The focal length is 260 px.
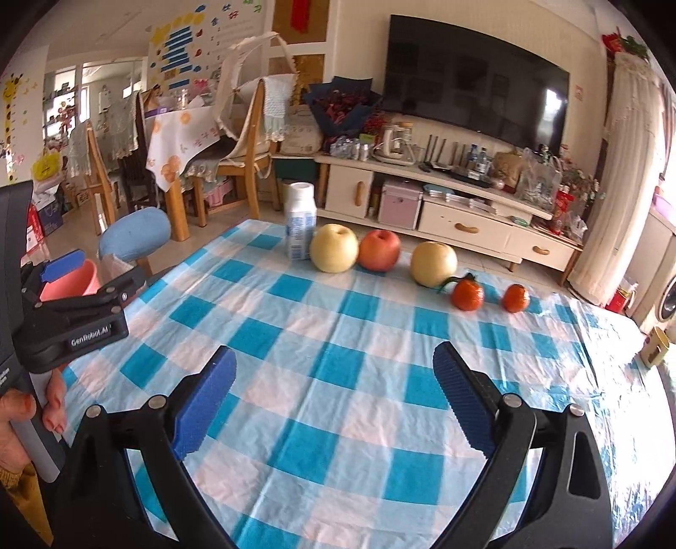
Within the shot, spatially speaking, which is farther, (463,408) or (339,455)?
(339,455)

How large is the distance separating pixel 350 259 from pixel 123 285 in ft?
1.085

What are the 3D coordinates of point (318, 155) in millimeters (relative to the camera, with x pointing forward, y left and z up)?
(1363, 90, 683)

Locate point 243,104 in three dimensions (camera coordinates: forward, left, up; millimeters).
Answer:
(1307, 573, 1080)

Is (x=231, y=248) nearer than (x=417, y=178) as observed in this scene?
Yes

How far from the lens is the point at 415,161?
4.825ft

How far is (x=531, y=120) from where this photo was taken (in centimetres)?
103.3

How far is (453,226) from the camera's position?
1.324 metres

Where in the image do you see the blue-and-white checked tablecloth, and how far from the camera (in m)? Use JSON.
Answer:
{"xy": [338, 338], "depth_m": 0.326}

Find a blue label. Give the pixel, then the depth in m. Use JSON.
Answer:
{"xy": [301, 221], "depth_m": 0.419}

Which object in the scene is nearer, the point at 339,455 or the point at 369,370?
the point at 339,455

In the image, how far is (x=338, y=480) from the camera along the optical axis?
180 mm

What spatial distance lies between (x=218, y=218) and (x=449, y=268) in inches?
64.42

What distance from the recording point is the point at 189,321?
1.046 feet

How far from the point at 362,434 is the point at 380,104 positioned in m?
1.624

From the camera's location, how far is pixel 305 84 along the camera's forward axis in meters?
1.357

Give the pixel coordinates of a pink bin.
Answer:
[73, 280]

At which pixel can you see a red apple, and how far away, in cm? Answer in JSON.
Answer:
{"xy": [379, 249], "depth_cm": 42.5}

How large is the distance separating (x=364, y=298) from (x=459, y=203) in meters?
1.196

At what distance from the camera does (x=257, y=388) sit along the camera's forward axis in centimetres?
25.5

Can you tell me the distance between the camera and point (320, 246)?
0.412 m
